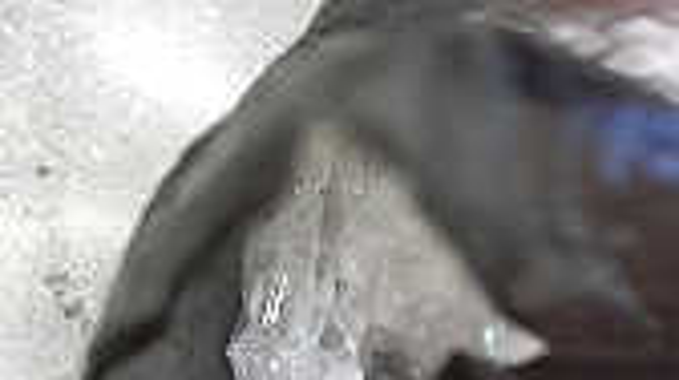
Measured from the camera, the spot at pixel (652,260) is 0.123 m away.
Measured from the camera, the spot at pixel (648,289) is 0.120 m away.
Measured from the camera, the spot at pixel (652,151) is 0.116 m away.
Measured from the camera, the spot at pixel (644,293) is 0.119 m away.
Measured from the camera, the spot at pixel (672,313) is 0.117 m away.
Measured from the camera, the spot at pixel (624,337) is 0.114 m away.
